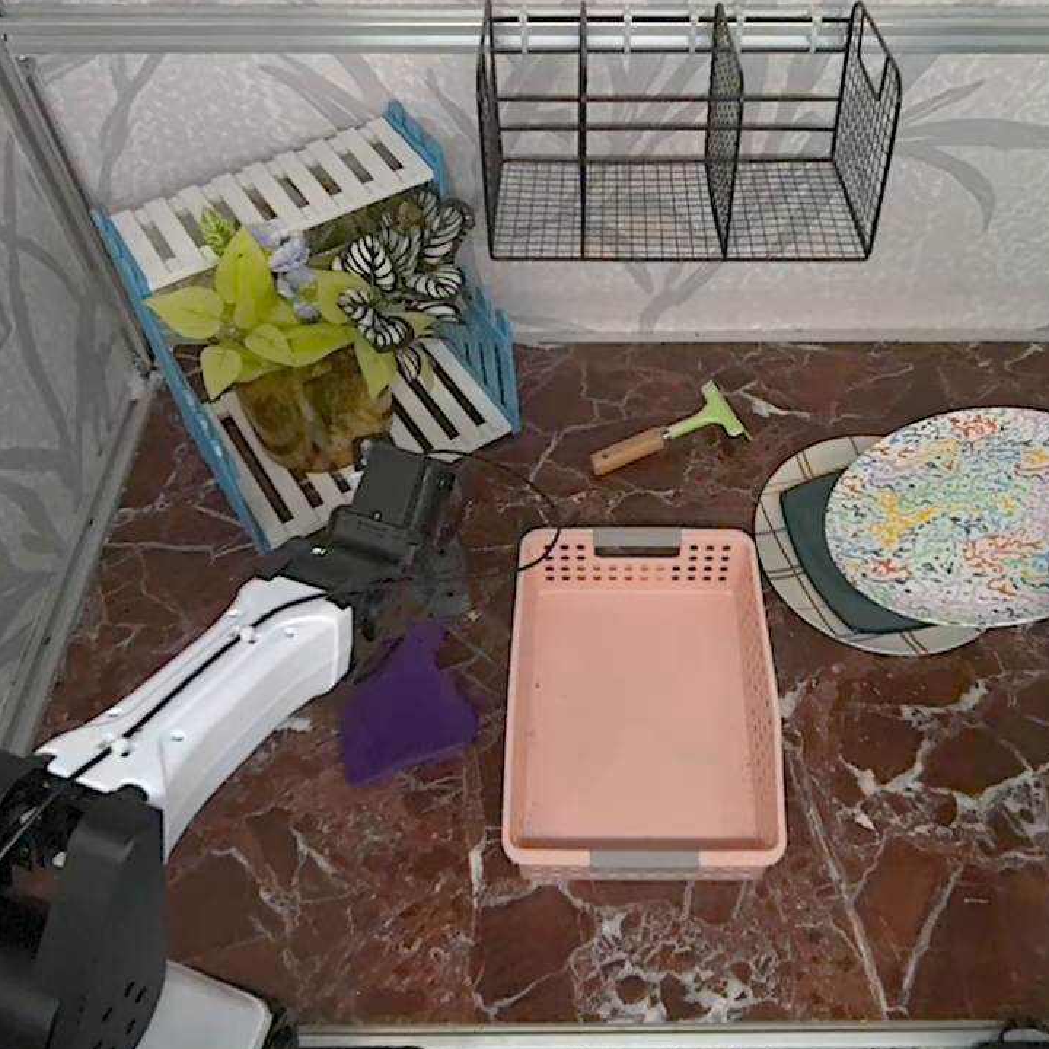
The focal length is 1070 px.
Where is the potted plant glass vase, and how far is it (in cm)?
(308, 331), 93.2 cm
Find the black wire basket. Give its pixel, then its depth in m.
(602, 134), 1.070 m
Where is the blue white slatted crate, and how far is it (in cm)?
(147, 239), 92.7 cm
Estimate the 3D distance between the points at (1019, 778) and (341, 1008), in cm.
57.4
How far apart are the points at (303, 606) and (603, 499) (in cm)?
52.4
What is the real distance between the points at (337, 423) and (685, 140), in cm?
45.1
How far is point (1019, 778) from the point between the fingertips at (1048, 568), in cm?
21.0
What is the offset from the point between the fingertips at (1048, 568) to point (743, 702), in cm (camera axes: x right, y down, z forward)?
-21.8, 13.3, 11.9
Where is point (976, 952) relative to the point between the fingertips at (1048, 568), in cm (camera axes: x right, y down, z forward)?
-5.5, 29.4, 0.0
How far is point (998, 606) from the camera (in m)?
0.807
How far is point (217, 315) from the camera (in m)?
0.892
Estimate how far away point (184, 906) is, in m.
0.842
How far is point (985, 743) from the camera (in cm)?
92.6
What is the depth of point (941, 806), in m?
0.893
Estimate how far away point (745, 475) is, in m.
1.114
